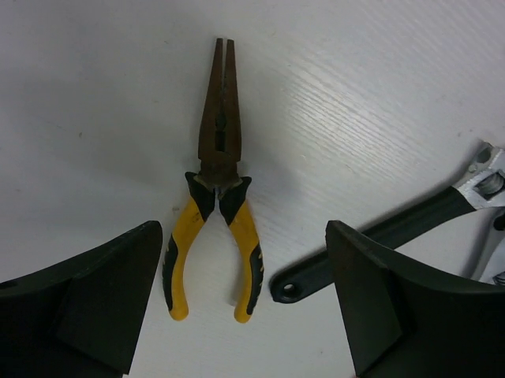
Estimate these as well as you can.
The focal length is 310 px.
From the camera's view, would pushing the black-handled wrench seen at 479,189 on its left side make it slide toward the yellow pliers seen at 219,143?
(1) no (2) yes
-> (1) no
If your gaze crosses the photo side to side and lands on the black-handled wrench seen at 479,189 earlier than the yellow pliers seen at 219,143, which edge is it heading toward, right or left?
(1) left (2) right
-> (1) left
